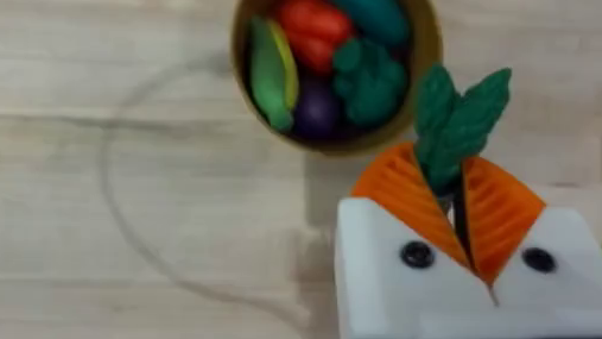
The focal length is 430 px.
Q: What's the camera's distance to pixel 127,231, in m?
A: 0.383 metres
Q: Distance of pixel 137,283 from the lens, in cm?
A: 38.3 centimetres
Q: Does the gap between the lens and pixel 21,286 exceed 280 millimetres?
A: yes
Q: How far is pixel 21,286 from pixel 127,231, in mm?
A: 99 millimetres
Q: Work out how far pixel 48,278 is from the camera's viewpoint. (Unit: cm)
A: 38.2 centimetres
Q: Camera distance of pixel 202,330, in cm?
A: 38.4 centimetres
